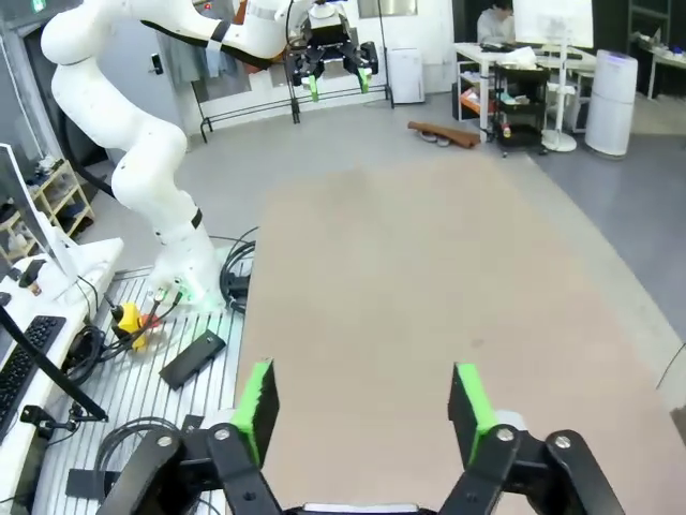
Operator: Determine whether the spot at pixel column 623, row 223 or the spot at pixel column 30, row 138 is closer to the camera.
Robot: spot at pixel column 623, row 223
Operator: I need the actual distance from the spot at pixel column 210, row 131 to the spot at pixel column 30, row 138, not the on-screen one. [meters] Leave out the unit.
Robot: 2.03
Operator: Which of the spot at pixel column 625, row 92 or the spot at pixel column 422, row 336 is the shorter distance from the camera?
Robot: spot at pixel column 422, row 336
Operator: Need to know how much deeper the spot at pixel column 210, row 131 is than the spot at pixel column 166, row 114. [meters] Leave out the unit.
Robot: 0.63
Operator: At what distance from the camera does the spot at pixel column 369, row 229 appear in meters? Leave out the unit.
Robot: 0.78
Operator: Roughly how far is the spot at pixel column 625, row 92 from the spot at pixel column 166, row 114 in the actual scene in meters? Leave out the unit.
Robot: 4.07
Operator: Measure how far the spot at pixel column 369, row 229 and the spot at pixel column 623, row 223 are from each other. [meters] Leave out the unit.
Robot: 2.16
